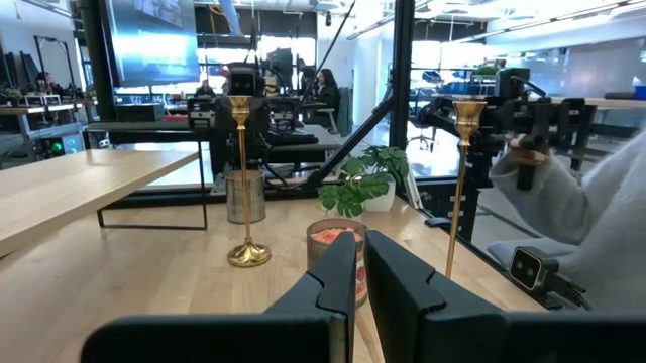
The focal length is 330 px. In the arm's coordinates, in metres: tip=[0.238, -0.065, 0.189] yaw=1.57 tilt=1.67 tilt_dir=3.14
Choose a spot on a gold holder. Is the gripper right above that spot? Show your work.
Gold holder: pixel (249, 255)
Spot straight below the gripper: below the picture
Gap right in the picture ≈ -0.123 m
Gap up in the picture ≈ 0.353 m
Picture right, in the arm's axes = (cos(yaw), sin(yaw)) = (cos(1.57), sin(1.57)) = (0.001, 1.000)
Picture up, in the arm's axes = (-sin(yaw), cos(yaw)) = (-1.000, 0.001)
Move = gap right × picture right + gap up × picture up = -0.123 × (0.001, 1.000) + 0.353 × (-1.000, 0.001) = (-0.353, -0.123) m
Goal = tip + move = (0.238, -0.065) + (-0.353, -0.123) = (-0.115, -0.188) m
Distance to move = √((-0.353)² + (-0.123)²) = 0.374 m
Lined up (within 0.02 m)? 0.374 ≥ 0.02, so no
